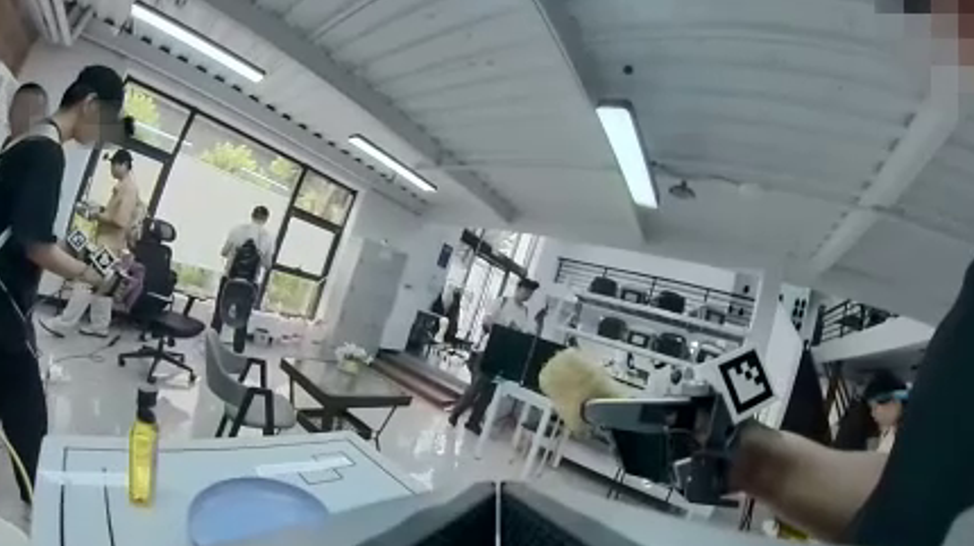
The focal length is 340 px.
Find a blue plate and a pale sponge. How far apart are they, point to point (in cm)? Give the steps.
Blue plate: at (252, 510), depth ≈ 50.1 cm
Pale sponge: at (574, 386), depth ≈ 34.1 cm
Difference across the image ≈ 59.8 cm
Depth difference = 50.1 − 34.1 = 16.0 cm
Distance = √(difference across the image² + depth difference²) = √(59.8² + 16.0²) = 61.9 cm
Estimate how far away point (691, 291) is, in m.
4.571
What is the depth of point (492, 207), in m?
4.289
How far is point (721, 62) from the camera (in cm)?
139.0
